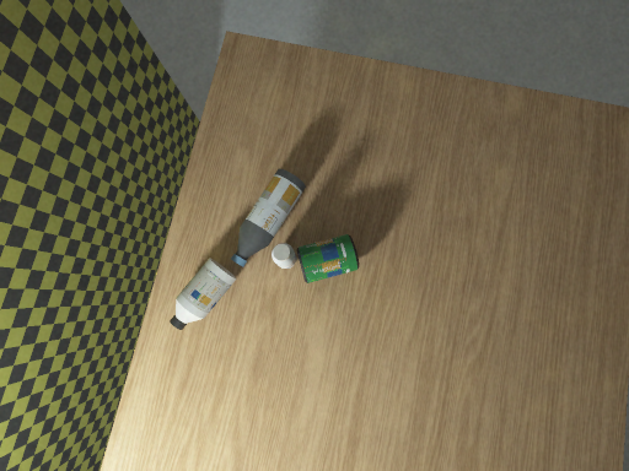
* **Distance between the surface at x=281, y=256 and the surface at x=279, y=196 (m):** 0.131
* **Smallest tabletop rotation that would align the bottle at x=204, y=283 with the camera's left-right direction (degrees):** 52
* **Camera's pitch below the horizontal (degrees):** 80
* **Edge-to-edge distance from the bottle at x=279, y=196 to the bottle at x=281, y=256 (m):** 0.019
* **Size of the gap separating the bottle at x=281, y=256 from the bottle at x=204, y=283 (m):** 0.084
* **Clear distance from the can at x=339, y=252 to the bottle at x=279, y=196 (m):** 0.053
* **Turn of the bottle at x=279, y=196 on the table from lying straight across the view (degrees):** 59
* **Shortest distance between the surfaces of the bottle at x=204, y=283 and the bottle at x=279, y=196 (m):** 0.024
